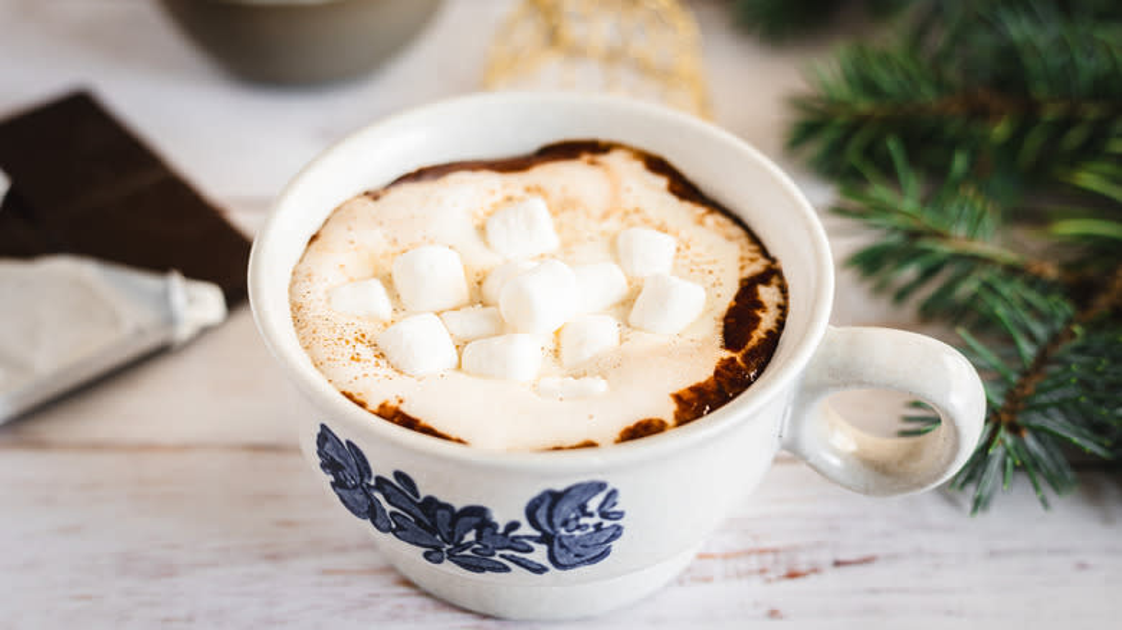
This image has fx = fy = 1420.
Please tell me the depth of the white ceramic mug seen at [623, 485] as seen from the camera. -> Estimated at 22.3 centimetres.
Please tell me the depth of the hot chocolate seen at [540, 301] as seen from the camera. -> Estimated at 24.4 centimetres.
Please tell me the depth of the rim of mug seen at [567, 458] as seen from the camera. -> Estimated at 21.6 centimetres.
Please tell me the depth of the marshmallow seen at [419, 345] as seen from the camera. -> Estimated at 24.2 centimetres.
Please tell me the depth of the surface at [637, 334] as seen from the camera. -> Estimated at 25.1 centimetres.
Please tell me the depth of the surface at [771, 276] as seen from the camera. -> Estimated at 26.1 centimetres.
